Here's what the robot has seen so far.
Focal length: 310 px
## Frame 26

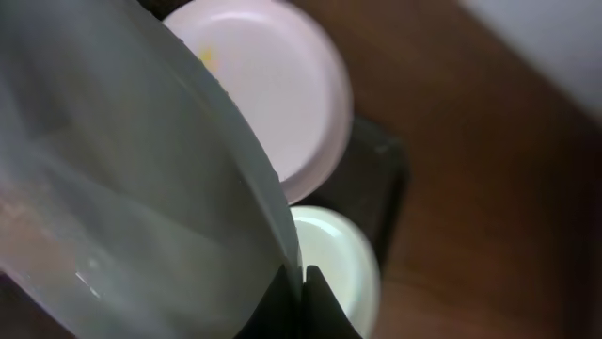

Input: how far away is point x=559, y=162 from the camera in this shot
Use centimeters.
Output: 56.9
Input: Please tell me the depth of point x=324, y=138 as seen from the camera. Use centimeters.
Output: 31.3
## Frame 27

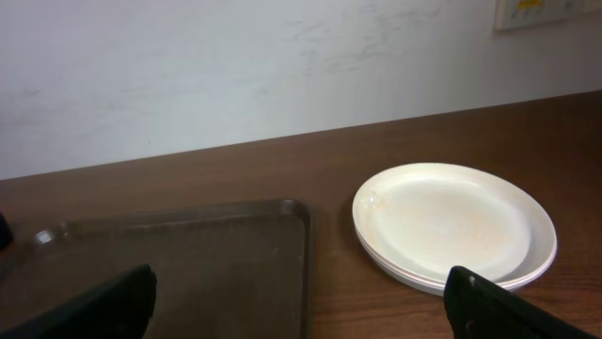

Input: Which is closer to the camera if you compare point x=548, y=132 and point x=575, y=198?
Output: point x=575, y=198
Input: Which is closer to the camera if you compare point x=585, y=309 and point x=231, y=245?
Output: point x=585, y=309
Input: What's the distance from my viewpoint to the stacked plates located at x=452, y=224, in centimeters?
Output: 32.7
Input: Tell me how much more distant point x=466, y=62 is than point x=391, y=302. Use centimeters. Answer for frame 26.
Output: 8.6
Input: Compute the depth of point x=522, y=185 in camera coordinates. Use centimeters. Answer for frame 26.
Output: 51.0
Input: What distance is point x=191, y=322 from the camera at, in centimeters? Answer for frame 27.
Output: 27.9
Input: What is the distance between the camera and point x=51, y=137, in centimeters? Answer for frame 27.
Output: 63.4
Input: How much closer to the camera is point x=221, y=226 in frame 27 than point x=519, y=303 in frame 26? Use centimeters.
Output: 9.3
